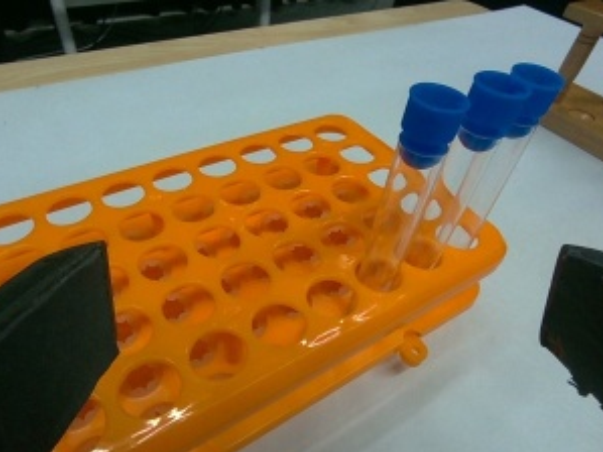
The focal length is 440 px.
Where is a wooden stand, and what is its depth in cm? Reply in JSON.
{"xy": [583, 116], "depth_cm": 34.6}
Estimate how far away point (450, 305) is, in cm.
19.3
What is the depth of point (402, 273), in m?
0.168
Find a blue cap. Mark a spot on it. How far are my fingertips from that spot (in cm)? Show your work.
Where the fingertips would meet: pixel (324, 271), depth ~ 11.4 cm
Blue cap: pixel (436, 107), depth ~ 11.4 cm
Forward = object depth - fingertip depth = 11.4 - 11.4 = 0.0 cm
Right of the fingertips ~ 2.9 cm
Down from the fingertips ~ -4.3 cm
Distance = sqrt(forward**2 + right**2 + down**2) = sqrt(0.0**2 + 2.9**2 + (-4.3)**2) = 5.2 cm
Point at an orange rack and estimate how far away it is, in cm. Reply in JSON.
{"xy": [230, 222], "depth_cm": 18.0}
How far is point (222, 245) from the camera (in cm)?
17.8
